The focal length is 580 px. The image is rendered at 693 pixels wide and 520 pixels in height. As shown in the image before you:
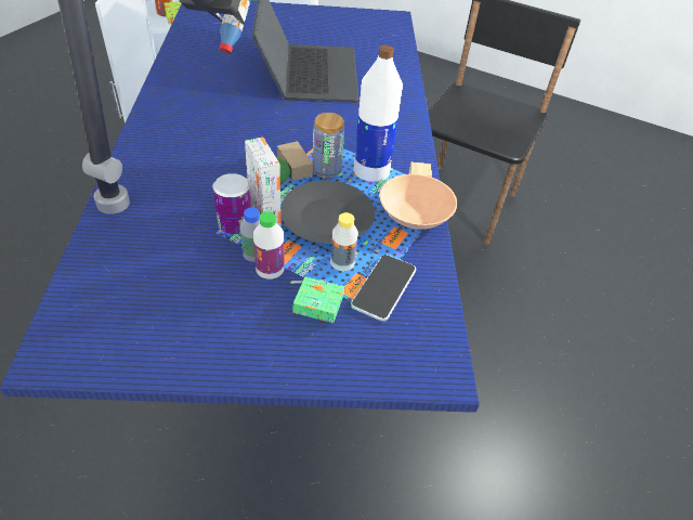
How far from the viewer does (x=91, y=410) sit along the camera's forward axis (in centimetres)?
186.0

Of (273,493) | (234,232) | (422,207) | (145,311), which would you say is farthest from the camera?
(273,493)

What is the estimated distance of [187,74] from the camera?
165.6 centimetres

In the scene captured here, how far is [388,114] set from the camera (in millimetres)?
1242

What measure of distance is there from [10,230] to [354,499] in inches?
69.96

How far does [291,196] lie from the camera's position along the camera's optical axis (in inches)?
50.64

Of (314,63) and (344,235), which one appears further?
(314,63)

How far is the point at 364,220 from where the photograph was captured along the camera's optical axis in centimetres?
125.5

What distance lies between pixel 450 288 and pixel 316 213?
340mm

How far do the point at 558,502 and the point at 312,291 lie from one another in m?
1.186

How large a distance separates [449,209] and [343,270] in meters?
0.289

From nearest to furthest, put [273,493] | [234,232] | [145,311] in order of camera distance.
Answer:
[145,311]
[234,232]
[273,493]

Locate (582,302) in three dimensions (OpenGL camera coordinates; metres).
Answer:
(0.947, -0.172, -2.315)

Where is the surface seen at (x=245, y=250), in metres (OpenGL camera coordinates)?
(-0.203, 0.018, -1.153)

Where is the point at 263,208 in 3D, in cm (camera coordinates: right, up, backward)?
(-16.9, 10.5, -117.7)

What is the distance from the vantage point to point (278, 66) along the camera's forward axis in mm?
1601

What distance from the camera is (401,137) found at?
150.9cm

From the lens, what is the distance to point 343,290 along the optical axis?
110.9cm

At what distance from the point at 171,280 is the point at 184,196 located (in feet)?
0.818

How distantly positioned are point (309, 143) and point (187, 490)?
1.075 metres

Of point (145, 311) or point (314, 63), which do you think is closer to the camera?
point (145, 311)

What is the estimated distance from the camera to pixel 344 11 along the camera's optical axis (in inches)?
79.28
